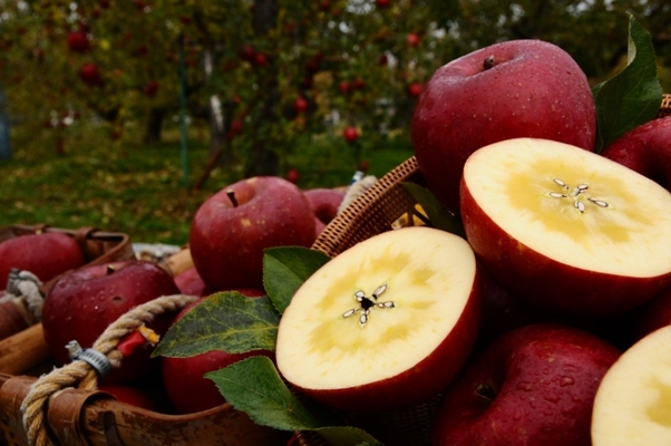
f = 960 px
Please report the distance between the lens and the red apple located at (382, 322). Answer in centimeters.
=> I'd estimate 38.4 centimeters.
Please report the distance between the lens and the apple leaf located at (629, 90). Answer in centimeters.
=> I'd estimate 46.4 centimeters.
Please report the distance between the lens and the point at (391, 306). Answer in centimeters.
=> I'd estimate 38.9 centimeters.
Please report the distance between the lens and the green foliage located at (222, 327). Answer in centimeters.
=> I'd estimate 43.1 centimeters.
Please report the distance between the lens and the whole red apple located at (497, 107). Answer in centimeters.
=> I'd estimate 42.7 centimeters.
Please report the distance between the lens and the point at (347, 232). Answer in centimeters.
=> I'd estimate 48.0 centimeters.
